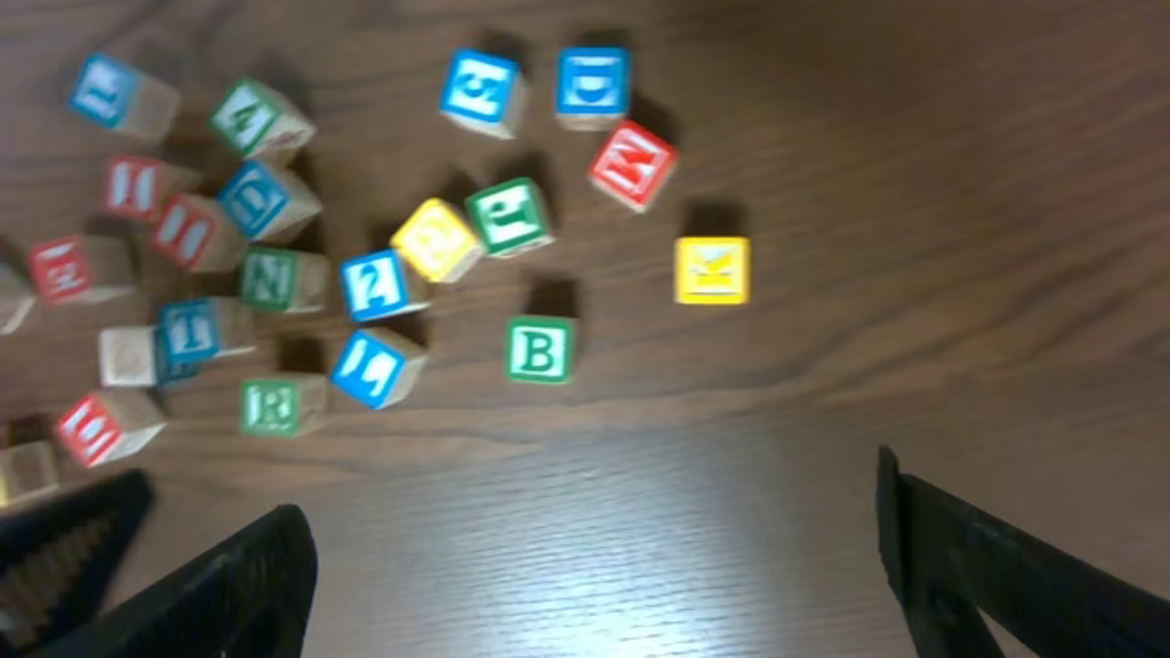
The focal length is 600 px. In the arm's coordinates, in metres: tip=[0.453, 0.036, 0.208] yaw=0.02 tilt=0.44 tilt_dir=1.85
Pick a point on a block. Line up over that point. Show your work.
Block: at (379, 364)
Going straight down, the gripper lands at: (632, 392)
Error right in the image ≈ -0.123 m
Error up in the image ≈ 0.014 m
Image right, in the arm's axes = (cos(yaw), sin(yaw)) = (cos(0.02), sin(0.02)) = (1.000, 0.020)
Image up, in the arm's axes = (-sin(yaw), cos(yaw)) = (-0.020, 1.000)
Move = error right * image right + error up * image up = -0.123 * (1.000, 0.020) + 0.014 * (-0.020, 1.000) = (-0.123, 0.012) m
New position = tip + move = (0.453, 0.036) + (-0.123, 0.012) = (0.330, 0.048) m
Distance to move = sqrt((-0.123)^2 + 0.012^2) = 0.124 m
Already lined up (within 0.02 m)? 0.124 >= 0.02, so no
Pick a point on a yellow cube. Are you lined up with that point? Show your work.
Yellow cube: at (713, 258)
Going straight down, the gripper lands at: (632, 392)
Error right in the image ≈ 0.038 m
Error up in the image ≈ 0.065 m
Image right, in the arm's axes = (cos(yaw), sin(yaw)) = (cos(0.02), sin(0.02)) = (1.000, 0.020)
Image up, in the arm's axes = (-sin(yaw), cos(yaw)) = (-0.020, 1.000)
Move = error right * image right + error up * image up = 0.038 * (1.000, 0.020) + 0.065 * (-0.020, 1.000) = (0.037, 0.066) m
New position = tip + move = (0.453, 0.036) + (0.037, 0.066) = (0.490, 0.102) m
Distance to move = sqrt(0.037^2 + 0.066^2) = 0.076 m
Lined up (within 0.02 m)? 0.076 >= 0.02, so no
